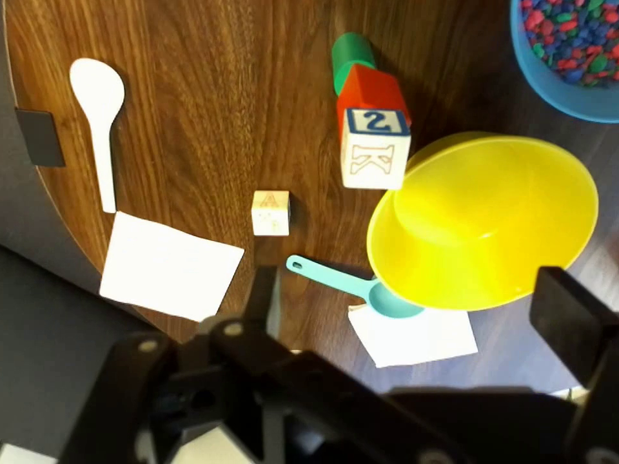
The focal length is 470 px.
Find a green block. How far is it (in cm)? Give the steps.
Pixel: (351, 47)
Opposite edges: (332, 70), (369, 43)
Size in the image = sqrt((369 - 332)^2 + (70 - 43)^2) = 46 px
Physical size: about 3.2 cm
Depth = focal length * physical size / size in the image = 470 * 3.2 / 46 = 32.7 cm
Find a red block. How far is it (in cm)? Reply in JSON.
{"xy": [371, 91], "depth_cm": 26.2}
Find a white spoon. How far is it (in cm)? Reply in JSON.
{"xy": [96, 81], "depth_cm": 34.8}
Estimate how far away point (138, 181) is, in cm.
41.4
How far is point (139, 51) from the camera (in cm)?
34.2
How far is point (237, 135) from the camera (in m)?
0.386
